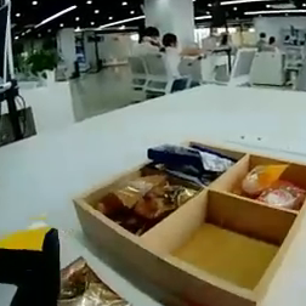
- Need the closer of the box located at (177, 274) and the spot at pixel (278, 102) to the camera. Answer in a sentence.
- Looking at the box located at (177, 274) and the spot at pixel (278, 102), the camera sits closer to the box located at (177, 274).
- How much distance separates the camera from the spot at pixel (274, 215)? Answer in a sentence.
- The spot at pixel (274, 215) has a depth from the camera of 20.9 centimeters.
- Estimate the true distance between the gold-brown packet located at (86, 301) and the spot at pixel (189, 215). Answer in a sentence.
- The distance of the gold-brown packet located at (86, 301) from the spot at pixel (189, 215) is about 12.7 centimeters.
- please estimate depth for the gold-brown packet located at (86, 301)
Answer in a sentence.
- The photo places the gold-brown packet located at (86, 301) at a depth of 17.8 centimeters.
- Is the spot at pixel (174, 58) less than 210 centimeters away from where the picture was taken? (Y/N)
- N
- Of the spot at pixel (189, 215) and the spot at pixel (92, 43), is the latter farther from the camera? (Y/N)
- Y
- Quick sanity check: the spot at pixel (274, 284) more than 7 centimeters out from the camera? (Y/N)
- Y
